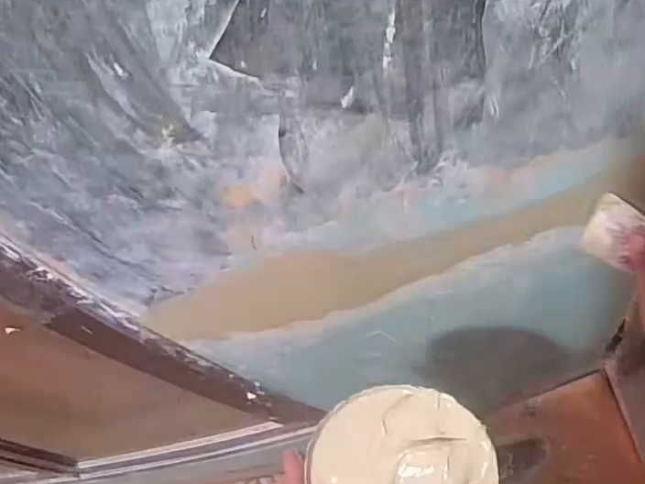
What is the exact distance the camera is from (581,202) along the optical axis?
0.52 metres

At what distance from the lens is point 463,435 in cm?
42.1

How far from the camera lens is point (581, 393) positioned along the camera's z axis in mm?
1316

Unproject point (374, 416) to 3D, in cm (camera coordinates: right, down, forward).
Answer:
(3.8, 14.2, 44.4)

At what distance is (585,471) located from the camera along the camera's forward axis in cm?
125.1

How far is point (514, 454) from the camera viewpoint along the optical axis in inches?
52.55

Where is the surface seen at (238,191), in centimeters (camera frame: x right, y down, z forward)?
(-6.2, -3.6, 41.0)

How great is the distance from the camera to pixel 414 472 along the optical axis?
418mm

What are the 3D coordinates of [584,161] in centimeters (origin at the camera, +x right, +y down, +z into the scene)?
(22.5, -6.8, 44.5)

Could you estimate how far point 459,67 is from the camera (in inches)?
13.16

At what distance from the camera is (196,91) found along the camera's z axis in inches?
12.59

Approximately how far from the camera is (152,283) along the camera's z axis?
50.2 centimetres
